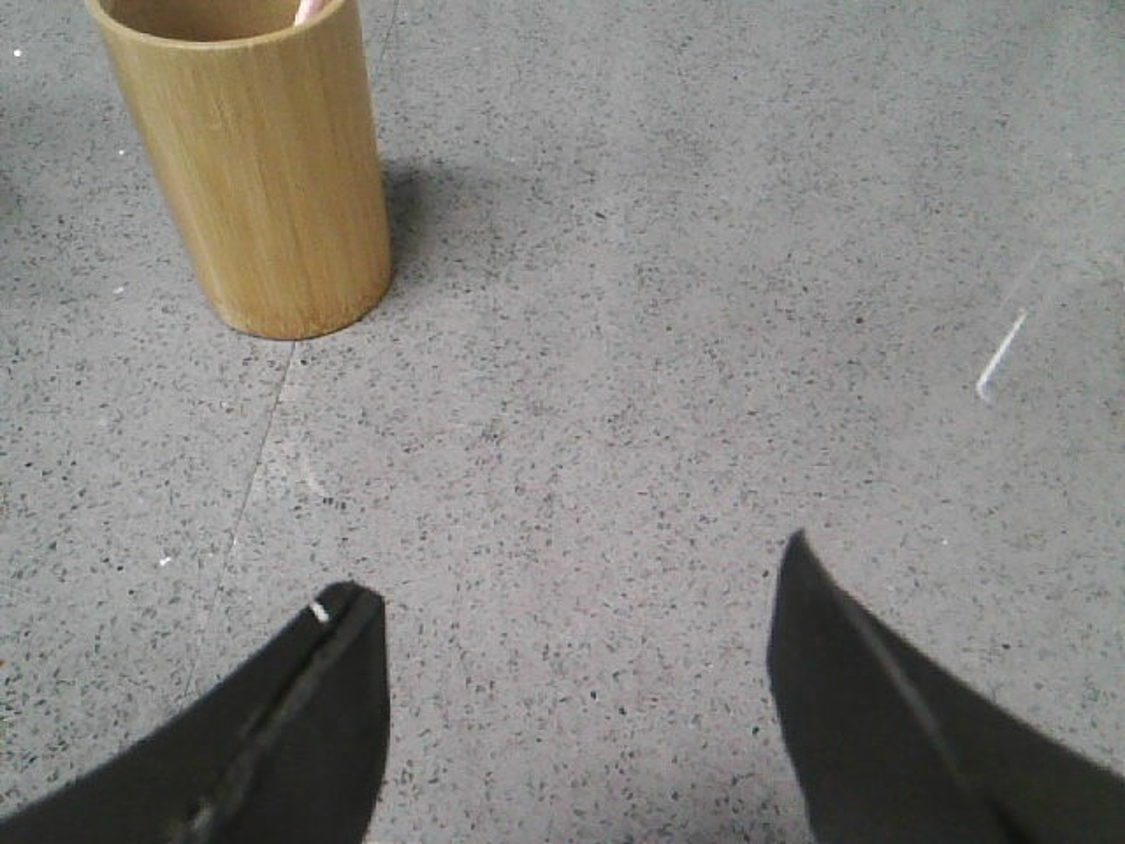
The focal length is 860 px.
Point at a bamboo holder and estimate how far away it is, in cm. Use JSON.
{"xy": [255, 167], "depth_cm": 28.6}
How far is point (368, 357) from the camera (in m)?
0.353
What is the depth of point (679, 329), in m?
0.368
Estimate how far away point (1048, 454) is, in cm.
33.6
